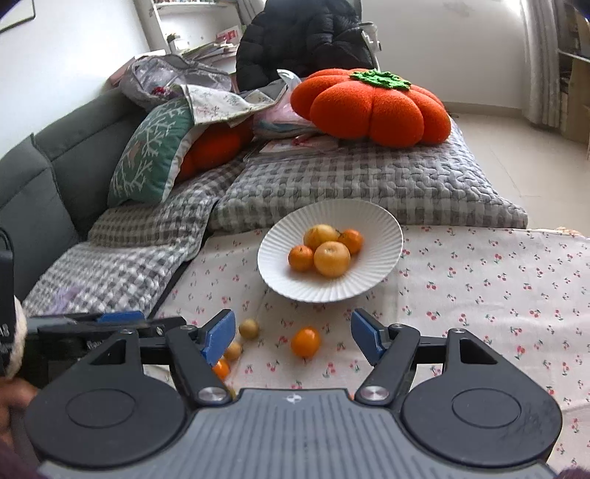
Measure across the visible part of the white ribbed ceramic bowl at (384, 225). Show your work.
Real span: about 20.9 cm
Edge pixels: (259, 272), (401, 229)
Span in the image = sqrt((401 - 259)^2 + (272 - 229)^2) = 148 px
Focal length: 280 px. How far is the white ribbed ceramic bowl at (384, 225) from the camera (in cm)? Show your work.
Depth = focal length * real span / span in the image = 280 * 20.9 / 148 = 39.5 cm
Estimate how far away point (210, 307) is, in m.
0.417
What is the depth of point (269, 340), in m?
0.345
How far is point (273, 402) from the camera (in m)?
0.055
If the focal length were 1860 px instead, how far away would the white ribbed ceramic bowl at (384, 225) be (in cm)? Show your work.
Depth = focal length * real span / span in the image = 1860 * 20.9 / 148 = 262.7 cm
